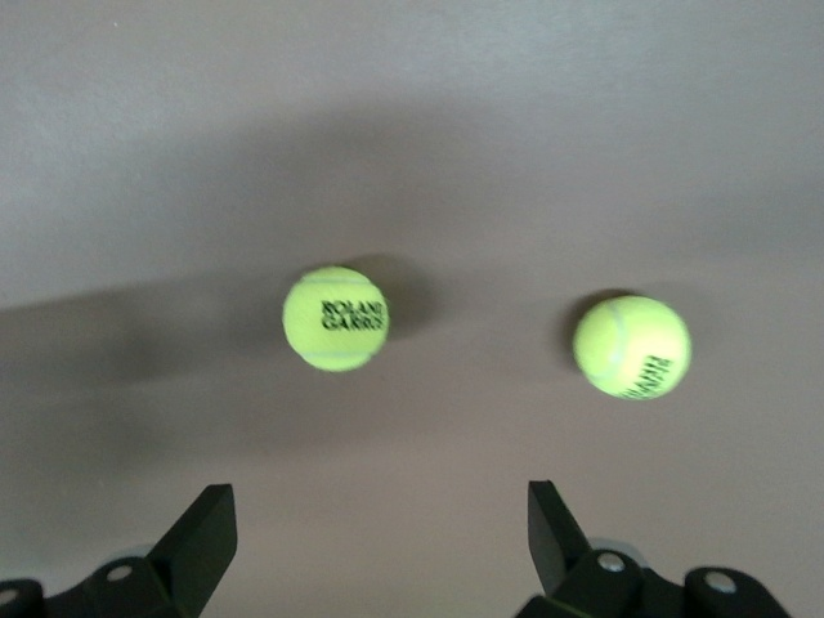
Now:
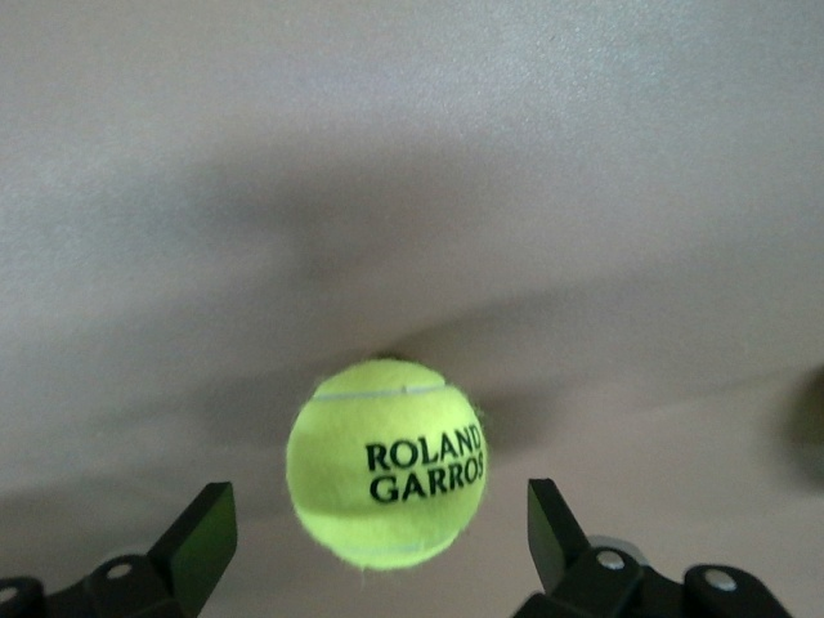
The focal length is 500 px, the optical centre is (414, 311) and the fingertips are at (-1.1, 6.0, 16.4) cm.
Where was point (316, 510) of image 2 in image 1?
[295, 332]
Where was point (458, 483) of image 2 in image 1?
[366, 327]
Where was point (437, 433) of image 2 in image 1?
[356, 300]
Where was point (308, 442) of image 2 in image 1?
[294, 300]
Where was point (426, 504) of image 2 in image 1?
[350, 334]
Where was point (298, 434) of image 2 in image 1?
[289, 297]
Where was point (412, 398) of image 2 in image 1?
[347, 285]
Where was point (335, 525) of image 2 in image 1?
[304, 340]
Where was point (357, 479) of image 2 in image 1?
[316, 318]
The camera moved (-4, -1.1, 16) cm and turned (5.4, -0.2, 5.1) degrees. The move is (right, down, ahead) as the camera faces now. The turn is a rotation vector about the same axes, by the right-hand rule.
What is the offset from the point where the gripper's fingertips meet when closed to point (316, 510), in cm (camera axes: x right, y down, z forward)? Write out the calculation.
Same point in image 1: (295, 332)
Lens distortion: small
Without the rotation = (295, 332) rotated by (-5.4, 0.2, -5.1) degrees = (300, 390)
Parallax in y = 390 − 510 = -120 px
Pixels from centre = 390 − 311 = 79 px
Depth = (focal length × move down − pixels from centre × move ahead) / parallax = (500 × (-1.1) − 79 × 16) / (-120) = (-550 − 1264) / (-120) = -1814 / (-120) = 15.1 cm
Right of the camera = (x − centre x) × depth / focal length = (316 − 414) × 15.1 / 500 = -3.0 cm
Down from the camera = (y − centre y) × depth / focal length = (510 − 311) × 15.1 / 500 = 6.0 cm
From the fingertips = (right, down, depth) − fingertips = (-3.0, 6.0, 15.1) − (-1.1, 6.0, 16.4) = (-1.9, 0.0, -1.3) cm
Would the fingertips close on that exact spot? yes
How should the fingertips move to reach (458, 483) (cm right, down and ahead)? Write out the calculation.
Same point in image 1: (366, 327)
Lens distortion: small
Without the rotation = (366, 327) rotated by (-5.4, 0.2, -5.1) degrees = (371, 379)
Parallax in y = 379 − 483 = -104 px
Pixels from centre = 379 − 311 = 68 px
Depth = (focal length × move down − pixels from centre × move ahead) / parallax = (500 × (-1.1) − 68 × 16) / (-104) = (-550 − 1088) / (-104) = -1638 / (-104) = 15.8 cm
Right of the camera = (x − centre x) × depth / focal length = (458 − 414) × 15.8 / 500 = 1.4 cm
Down from the camera = (y − centre y) × depth / focal length = (483 − 311) × 15.8 / 500 = 5.4 cm
From the fingertips = (right, down, depth) − fingertips = (1.4, 5.4, 15.8) − (-1.1, 6.0, 16.4) = (2.5, -0.6, -0.6) cm
Would the fingertips close on that exact spot? maybe
